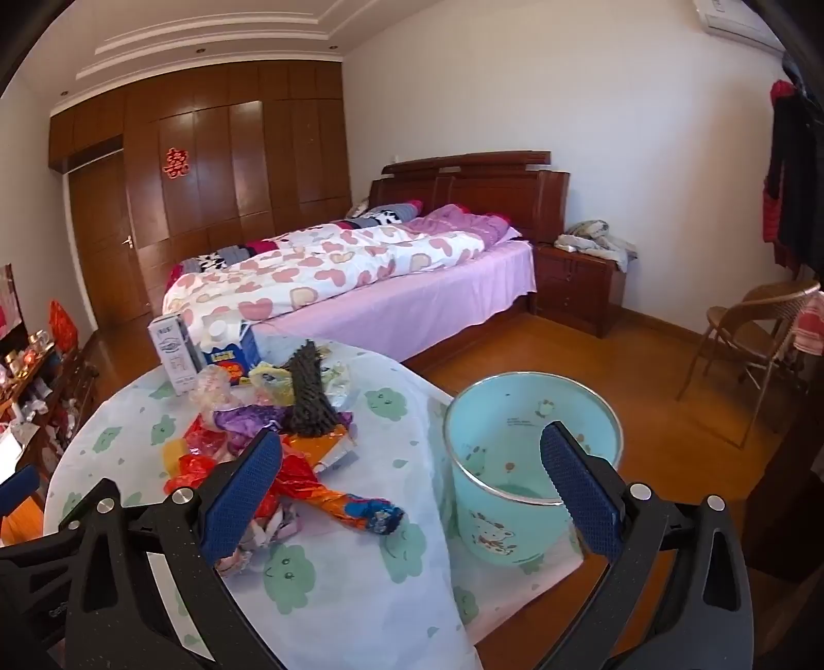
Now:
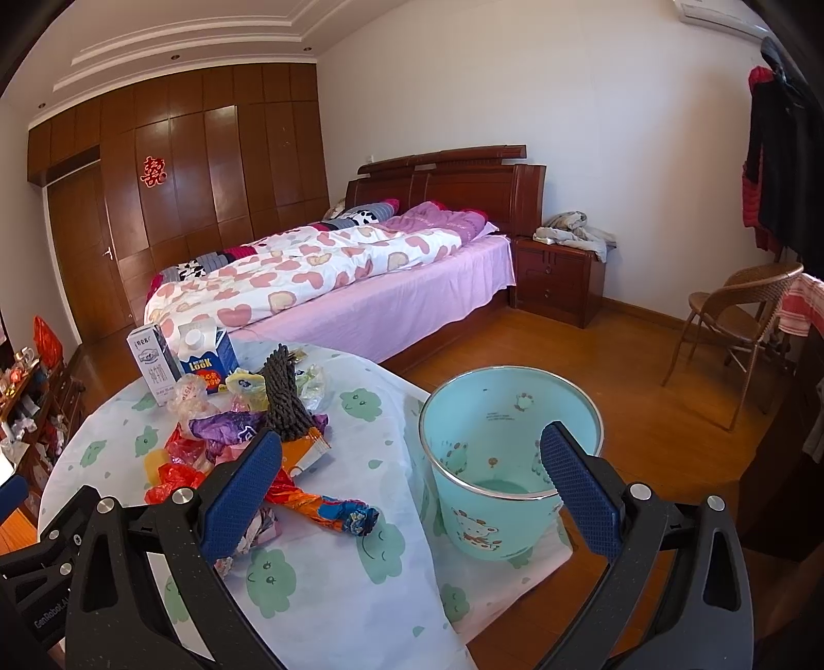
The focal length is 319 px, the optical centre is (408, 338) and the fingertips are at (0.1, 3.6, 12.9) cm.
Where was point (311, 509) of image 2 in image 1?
[336, 506]
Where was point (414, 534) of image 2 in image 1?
[435, 535]
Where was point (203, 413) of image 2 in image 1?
[227, 405]
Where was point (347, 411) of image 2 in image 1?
[372, 409]
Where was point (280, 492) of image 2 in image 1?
[303, 488]
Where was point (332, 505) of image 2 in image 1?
[358, 503]
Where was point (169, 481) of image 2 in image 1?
[190, 472]
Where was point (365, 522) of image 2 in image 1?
[390, 521]
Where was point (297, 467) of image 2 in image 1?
[321, 463]
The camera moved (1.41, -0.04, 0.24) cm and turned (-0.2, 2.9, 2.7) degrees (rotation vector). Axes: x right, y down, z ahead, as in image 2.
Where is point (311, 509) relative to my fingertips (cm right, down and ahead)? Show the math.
Same point in image 1: (336, 506)
Lens distortion: too large to triangulate
Depth ≈ 22.4 cm
Right of the camera ≈ -7.9 cm
Down from the camera ≈ 14.0 cm
Offset = (right, down, depth) - fingertips = (-7.9, 14.0, 22.4) - (0.1, 3.6, 12.9) = (-8.0, 10.4, 9.5) cm
Between the fingers? no
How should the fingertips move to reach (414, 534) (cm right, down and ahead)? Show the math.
Same point in image 1: (435, 535)
Lens distortion: too large to triangulate
Depth ≈ 23.9 cm
Right of the camera ≈ 0.6 cm
Down from the camera ≈ 17.0 cm
Offset = (right, down, depth) - fingertips = (0.6, 17.0, 23.9) - (0.1, 3.6, 12.9) = (0.5, 13.4, 11.0) cm
Between the fingers? no
